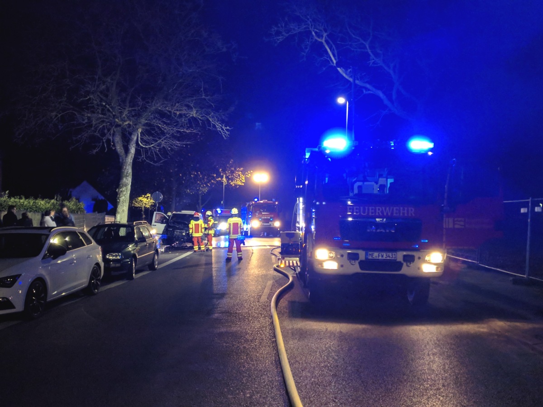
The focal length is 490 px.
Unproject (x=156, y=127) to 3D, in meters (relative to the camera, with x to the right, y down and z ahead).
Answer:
(-5.65, -3.72, 23.84)

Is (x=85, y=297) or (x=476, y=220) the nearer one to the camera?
(x=85, y=297)

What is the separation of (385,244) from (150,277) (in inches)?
268

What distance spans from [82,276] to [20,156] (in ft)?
98.3

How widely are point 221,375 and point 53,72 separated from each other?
18090 mm

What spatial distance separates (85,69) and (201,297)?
47.7 ft

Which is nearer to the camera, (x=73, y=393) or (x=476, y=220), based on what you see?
(x=73, y=393)

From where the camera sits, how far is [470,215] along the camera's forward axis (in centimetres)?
1709

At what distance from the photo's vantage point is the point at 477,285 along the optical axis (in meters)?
12.0

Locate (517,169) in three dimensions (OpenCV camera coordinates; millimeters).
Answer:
(13070, -1812, 25797)

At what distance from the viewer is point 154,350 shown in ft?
20.0

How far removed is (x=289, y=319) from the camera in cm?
791

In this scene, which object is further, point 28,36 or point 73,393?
point 28,36

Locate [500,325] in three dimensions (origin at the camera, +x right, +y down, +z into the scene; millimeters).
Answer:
(3640, 1944, 7723)

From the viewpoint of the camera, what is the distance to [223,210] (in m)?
39.1

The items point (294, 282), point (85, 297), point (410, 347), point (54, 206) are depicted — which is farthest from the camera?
point (54, 206)

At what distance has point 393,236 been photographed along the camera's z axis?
28.8 ft

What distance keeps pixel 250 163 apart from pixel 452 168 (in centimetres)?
3681

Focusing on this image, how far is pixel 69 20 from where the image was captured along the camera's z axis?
19.3 meters

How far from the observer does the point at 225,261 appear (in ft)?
54.3

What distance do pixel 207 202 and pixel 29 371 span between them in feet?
188

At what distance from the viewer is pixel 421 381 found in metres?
5.10

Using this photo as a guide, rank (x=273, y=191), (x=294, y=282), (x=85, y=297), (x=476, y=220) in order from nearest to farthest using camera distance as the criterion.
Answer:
(x=85, y=297) < (x=294, y=282) < (x=476, y=220) < (x=273, y=191)
